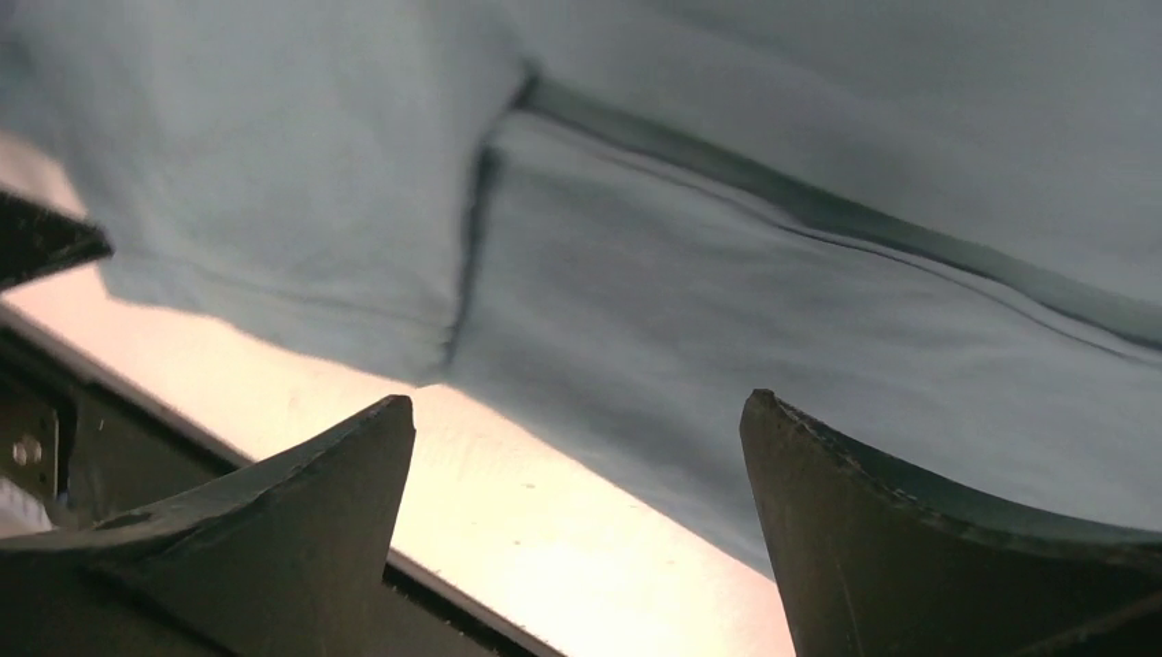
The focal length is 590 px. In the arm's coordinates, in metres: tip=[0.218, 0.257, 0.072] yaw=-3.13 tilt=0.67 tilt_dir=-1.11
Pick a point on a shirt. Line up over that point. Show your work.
Shirt: pixel (768, 303)
Spot straight below the gripper: (626, 334)
Offset right in the image: about 0.045 m
Offset up in the image: about 0.014 m
Image right, in the arm's axes = (cos(yaw), sin(yaw)) = (cos(-3.13), sin(-3.13)) = (-1.000, -0.012)
Image up, in the arm's axes = (-sin(yaw), cos(yaw)) = (0.012, -1.000)
Move = offset right * image right + offset up * image up = 0.045 * (-1.000, -0.012) + 0.014 * (0.012, -1.000) = (-0.045, -0.015) m
New position = tip + move = (0.218, 0.257) + (-0.045, -0.015) = (0.173, 0.242) m
Distance to move = sqrt((-0.045)^2 + (-0.015)^2) = 0.047 m
Lined up before moving (within 0.02 m)? 0.047 >= 0.02, so no
